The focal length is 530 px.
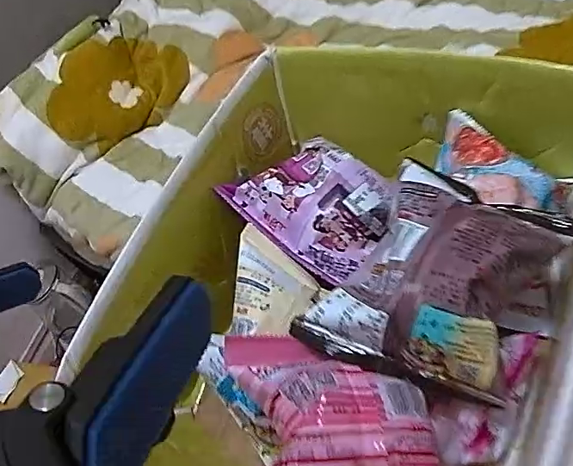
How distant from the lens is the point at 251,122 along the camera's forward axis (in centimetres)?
39.3

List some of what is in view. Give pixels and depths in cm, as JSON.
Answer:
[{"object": "pink packet", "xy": [349, 441], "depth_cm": 23.9}]

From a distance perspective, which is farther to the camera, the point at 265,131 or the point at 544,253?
the point at 265,131

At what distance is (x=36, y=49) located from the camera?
3.516 feet

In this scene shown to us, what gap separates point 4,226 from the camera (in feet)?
3.94

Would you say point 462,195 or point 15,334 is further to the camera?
point 15,334

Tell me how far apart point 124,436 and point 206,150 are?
294mm

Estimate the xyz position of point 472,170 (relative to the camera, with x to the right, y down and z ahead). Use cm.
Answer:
(11.7, -3.9, 31.6)

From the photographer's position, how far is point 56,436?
74 mm

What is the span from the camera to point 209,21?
0.97 meters

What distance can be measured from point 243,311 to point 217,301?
0.08 m

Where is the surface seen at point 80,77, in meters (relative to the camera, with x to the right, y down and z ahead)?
(-0.401, -0.265, 0.912)

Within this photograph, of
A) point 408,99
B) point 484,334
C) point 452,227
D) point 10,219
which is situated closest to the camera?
point 484,334

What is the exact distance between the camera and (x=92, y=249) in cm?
87.6

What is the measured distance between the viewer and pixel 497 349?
237 millimetres

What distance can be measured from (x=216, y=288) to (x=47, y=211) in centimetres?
69.5

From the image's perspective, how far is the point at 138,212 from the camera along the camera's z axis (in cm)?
80.1

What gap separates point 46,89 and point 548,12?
0.94 metres
